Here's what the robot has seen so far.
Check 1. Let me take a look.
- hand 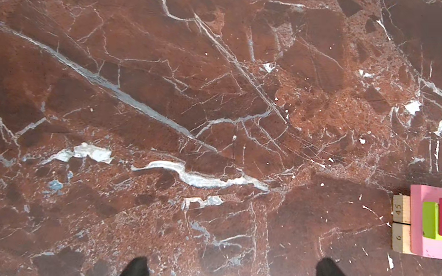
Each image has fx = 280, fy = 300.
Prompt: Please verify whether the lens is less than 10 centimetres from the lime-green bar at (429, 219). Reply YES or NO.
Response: NO.

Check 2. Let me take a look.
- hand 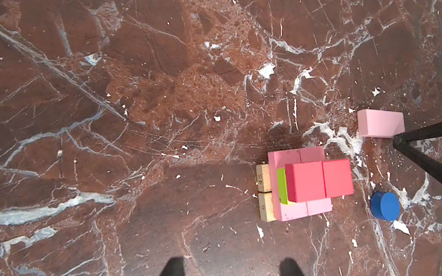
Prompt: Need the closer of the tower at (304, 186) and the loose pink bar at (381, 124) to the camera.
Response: The tower is nearer the lens.

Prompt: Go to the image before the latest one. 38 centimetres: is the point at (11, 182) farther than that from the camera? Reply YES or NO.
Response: NO.

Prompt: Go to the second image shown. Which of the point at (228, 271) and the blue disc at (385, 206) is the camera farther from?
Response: The blue disc at (385, 206) is the farther one.

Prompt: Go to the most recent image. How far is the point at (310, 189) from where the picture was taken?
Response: About 24.4 centimetres.

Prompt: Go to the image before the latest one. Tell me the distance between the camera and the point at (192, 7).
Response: 29.1 centimetres, roughly.

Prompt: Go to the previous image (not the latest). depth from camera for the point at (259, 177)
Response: Close to 27.7 centimetres.

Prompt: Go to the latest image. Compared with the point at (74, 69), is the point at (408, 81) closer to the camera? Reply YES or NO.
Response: NO.

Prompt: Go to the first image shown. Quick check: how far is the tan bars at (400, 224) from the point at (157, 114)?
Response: approx 25.8 centimetres

